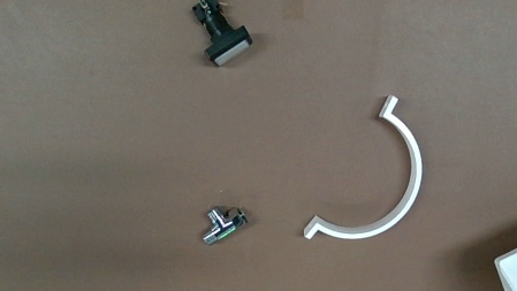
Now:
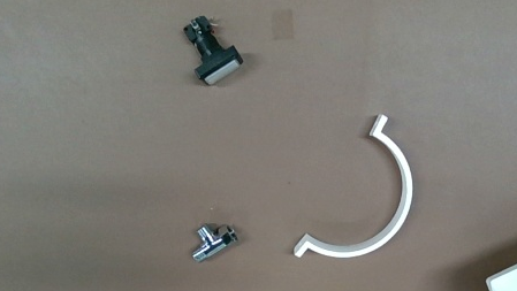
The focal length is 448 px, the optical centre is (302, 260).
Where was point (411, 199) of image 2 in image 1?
[420, 180]
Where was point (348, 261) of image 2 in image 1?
[357, 243]
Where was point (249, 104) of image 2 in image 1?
[258, 85]
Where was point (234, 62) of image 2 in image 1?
[244, 43]
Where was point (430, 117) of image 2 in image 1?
[439, 98]
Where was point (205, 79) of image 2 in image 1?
[215, 60]
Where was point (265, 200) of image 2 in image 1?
[275, 182]
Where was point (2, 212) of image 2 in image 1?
[11, 196]
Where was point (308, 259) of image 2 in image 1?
[317, 241]
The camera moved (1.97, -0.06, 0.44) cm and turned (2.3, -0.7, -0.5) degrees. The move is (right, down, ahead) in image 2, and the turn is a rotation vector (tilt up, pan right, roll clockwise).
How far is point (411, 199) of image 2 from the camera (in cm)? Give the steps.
Same point in image 1: (420, 180)
Lens distortion: small
Corrected for the turn = (420, 180) rotated by (-2.3, 0.7, 0.5) degrees = (426, 199)
Disparity in x = 426 − 411 = 15 px
Pixels from centre = 426 − 302 = 124 px
Depth = (focal length × move right − pixels from centre × move ahead) ÷ disparity = (448 × 1.97 − 124 × 0.44) ÷ 15 = (882.56 − 54.56) ÷ 15 = 828 ÷ 15 = 55.2 cm
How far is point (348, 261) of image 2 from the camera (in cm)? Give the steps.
Same point in image 1: (357, 243)
Lens distortion: small
Corrected for the turn = (357, 243) rotated by (-2.3, 0.7, 0.5) degrees = (363, 261)
Disparity in x = 363 − 348 = 15 px
Pixels from centre = 363 − 302 = 61 px
Depth = (focal length × move right − pixels from centre × move ahead) ÷ disparity = (448 × 1.97 − 61 × 0.44) ÷ 15 = (882.56 − 26.84) ÷ 15 = 855.72 ÷ 15 = 57.0 cm
